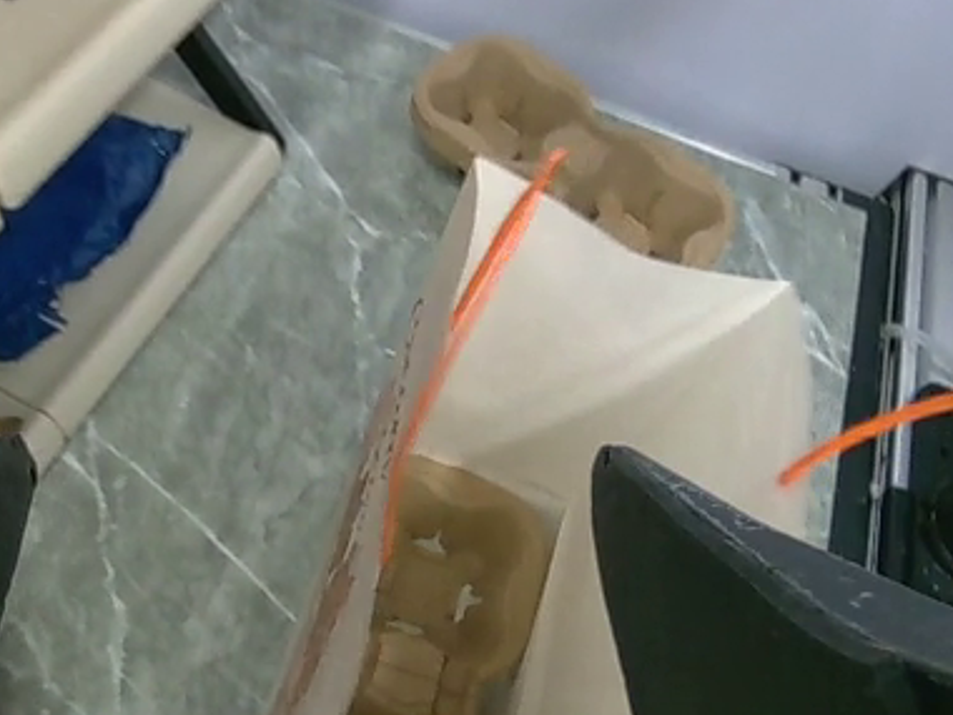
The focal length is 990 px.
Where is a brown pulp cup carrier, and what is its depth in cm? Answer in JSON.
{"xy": [490, 101], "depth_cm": 67.1}
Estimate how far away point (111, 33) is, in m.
0.377
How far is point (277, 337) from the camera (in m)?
0.587
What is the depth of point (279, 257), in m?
0.615
